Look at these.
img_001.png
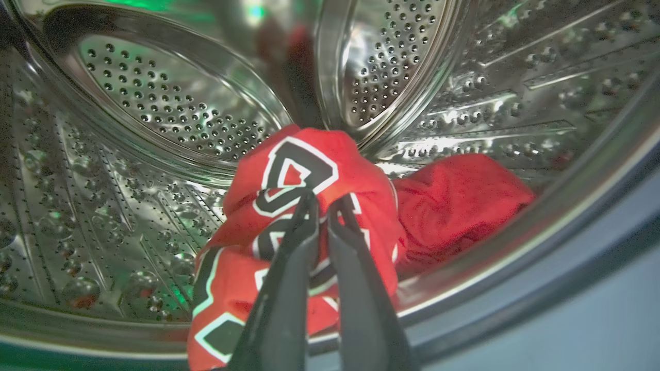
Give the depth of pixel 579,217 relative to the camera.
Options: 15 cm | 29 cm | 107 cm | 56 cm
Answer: 15 cm
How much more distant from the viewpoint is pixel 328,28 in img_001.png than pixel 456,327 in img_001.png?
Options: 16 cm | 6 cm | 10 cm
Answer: 16 cm
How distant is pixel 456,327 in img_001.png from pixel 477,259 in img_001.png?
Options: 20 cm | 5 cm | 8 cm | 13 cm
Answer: 5 cm
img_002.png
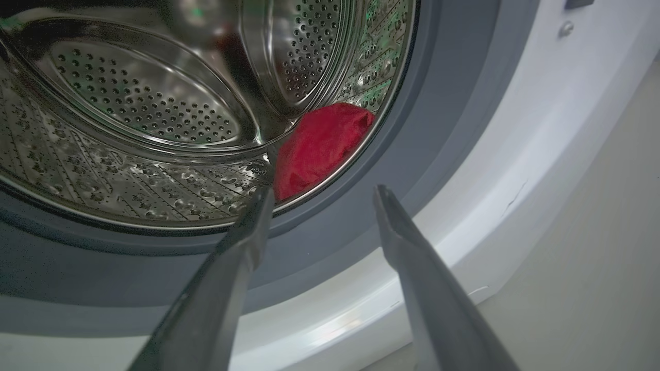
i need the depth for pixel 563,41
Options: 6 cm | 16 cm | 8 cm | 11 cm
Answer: 16 cm
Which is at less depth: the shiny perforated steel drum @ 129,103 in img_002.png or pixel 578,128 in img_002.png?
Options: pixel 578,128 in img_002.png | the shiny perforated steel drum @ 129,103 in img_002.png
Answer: pixel 578,128 in img_002.png
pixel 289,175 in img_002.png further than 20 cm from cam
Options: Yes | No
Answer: Yes
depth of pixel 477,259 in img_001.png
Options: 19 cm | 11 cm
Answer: 19 cm
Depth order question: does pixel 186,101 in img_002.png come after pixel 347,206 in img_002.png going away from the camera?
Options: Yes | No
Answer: Yes
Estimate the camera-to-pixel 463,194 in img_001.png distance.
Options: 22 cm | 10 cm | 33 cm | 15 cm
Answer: 22 cm
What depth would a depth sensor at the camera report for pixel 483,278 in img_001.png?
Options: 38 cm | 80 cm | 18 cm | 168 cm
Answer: 18 cm
